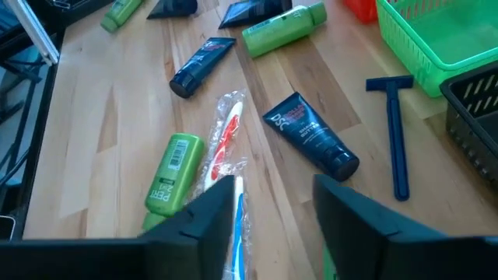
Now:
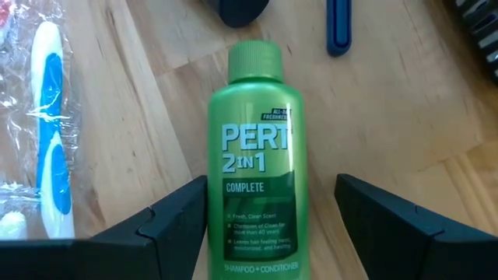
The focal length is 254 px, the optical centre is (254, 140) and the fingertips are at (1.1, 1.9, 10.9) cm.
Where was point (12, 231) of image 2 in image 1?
out of view
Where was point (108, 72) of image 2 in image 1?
[265, 202]
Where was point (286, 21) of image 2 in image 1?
[368, 178]
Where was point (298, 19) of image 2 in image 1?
[375, 177]
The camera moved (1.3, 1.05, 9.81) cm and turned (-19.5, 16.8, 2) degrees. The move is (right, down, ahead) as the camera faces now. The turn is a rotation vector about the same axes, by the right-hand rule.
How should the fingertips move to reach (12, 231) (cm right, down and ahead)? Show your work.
Same point in image 1: out of view, so can't triangulate
Depth by eye ~ 9.5 cm
Right of the camera = (x - centre x) * depth / focal length = (12 - 254) * 9.5 / 254 = -9.1 cm
Down from the camera = (y - centre y) * depth / focal length = (231 - 140) * 9.5 / 254 = 3.4 cm
From the fingertips = (right, down, depth) - fingertips = (-9.1, 3.4, 9.5) - (1.1, 1.9, 10.9) = (-10.2, 1.5, -1.4) cm
Between the fingers? no
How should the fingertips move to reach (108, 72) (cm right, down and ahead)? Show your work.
Same point in image 1: (265, 202)
Lens distortion: small
With the camera's turn undone = (265, 202) rotated by (19.5, -16.8, -2) degrees = (190, 115)
Disparity in x = 190 - 108 = 82 px
Pixels from centre = 190 - 254 = -64 px
Depth = (focal length * move right - pixels from centre * move ahead) / disparity = (254 * 1.3 - (-64) * 9.81) / 82 = (330.2 - (-627.84)) / 82 = 958.04 / 82 = 11.7 cm
Right of the camera = (x - centre x) * depth / focal length = (108 - 254) * 11.7 / 254 = -6.7 cm
Down from the camera = (y - centre y) * depth / focal length = (72 - 140) * 11.7 / 254 = -3.1 cm
From the fingertips = (right, down, depth) - fingertips = (-6.7, -3.1, 11.7) - (1.1, 1.9, 10.9) = (-7.8, -5.0, 0.8) cm
Between the fingers? no
